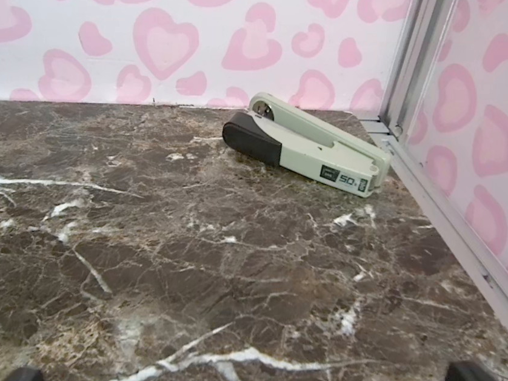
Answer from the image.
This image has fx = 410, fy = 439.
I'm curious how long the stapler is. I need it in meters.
0.146 metres or so.
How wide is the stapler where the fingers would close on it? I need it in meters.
0.054 metres or so.
